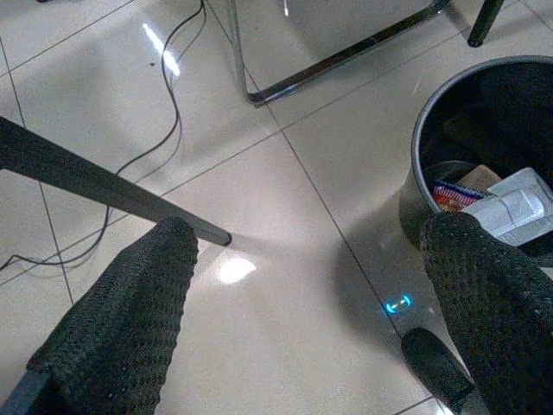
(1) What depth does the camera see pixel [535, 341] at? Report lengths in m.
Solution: About 0.063m
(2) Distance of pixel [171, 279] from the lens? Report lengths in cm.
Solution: About 8.2cm
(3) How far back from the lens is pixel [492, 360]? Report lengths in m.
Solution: About 0.071m
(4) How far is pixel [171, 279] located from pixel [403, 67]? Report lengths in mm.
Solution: About 808mm
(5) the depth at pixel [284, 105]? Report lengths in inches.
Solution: About 31.1in
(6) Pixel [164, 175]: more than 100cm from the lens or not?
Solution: Nope
